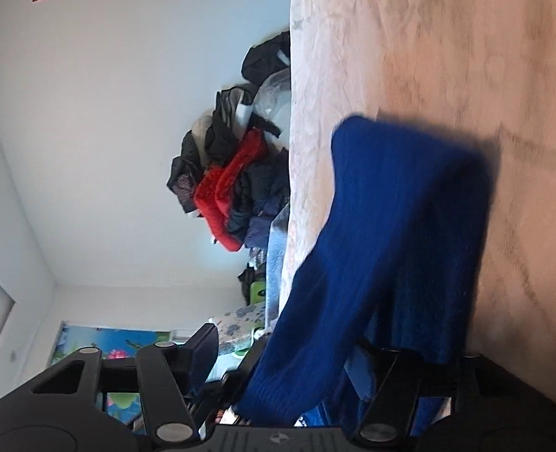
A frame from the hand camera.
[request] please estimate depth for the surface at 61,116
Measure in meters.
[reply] approx. 1.962 meters
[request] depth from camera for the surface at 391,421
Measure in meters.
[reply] approx. 0.058 meters
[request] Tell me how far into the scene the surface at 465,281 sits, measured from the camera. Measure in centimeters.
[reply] approx. 10.3 centimeters
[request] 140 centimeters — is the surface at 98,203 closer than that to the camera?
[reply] no
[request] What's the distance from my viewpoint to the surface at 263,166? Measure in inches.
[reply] approx. 64.2 inches
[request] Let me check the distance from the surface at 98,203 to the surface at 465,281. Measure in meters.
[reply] approx. 2.759 meters
